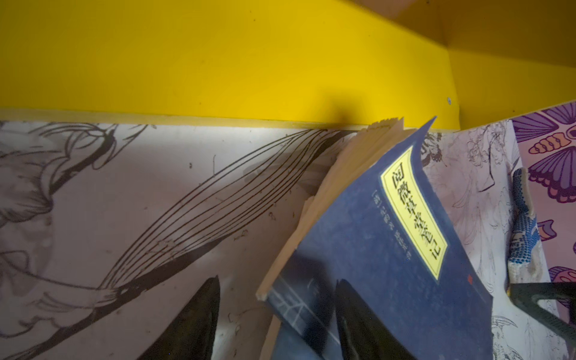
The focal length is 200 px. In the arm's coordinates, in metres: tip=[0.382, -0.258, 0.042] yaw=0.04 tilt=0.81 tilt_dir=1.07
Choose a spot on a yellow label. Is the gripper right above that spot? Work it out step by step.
Yellow label: at (411, 208)
Where the gripper would land: (274, 292)
Gap right in the picture ≈ 0.099 m
Gap up in the picture ≈ 0.038 m
Picture right, in the arm's axes = (cos(yaw), sin(yaw)) = (cos(0.04), sin(0.04)) = (0.999, 0.040)
Picture up, in the arm's axes = (-sin(yaw), cos(yaw)) = (-0.040, 0.999)
Move = gap right · picture right + gap up · picture up = 0.099 · (0.999, 0.040) + 0.038 · (-0.040, 0.999) = (0.097, 0.042) m
New position = tip + move = (0.382, -0.258) + (0.097, 0.042) = (0.479, -0.216) m
Distance to move = √(0.097² + 0.042²) = 0.106 m
Lined up (within 0.02 m)? 0.106 ≥ 0.02, so no
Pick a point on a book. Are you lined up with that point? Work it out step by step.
Book: at (375, 235)
Where the gripper would land: (274, 292)
Gap right in the picture ≈ 0.060 m
Gap up in the picture ≈ 0.022 m
Picture right, in the arm's axes = (cos(yaw), sin(yaw)) = (cos(0.04), sin(0.04)) = (0.999, 0.040)
Picture up, in the arm's axes = (-sin(yaw), cos(yaw)) = (-0.040, 0.999)
Move = gap right · picture right + gap up · picture up = 0.060 · (0.999, 0.040) + 0.022 · (-0.040, 0.999) = (0.059, 0.024) m
New position = tip + move = (0.382, -0.258) + (0.059, 0.024) = (0.441, -0.234) m
Distance to move = √(0.059² + 0.024²) = 0.064 m
Lined up (within 0.02 m)? 0.064 ≥ 0.02, so no
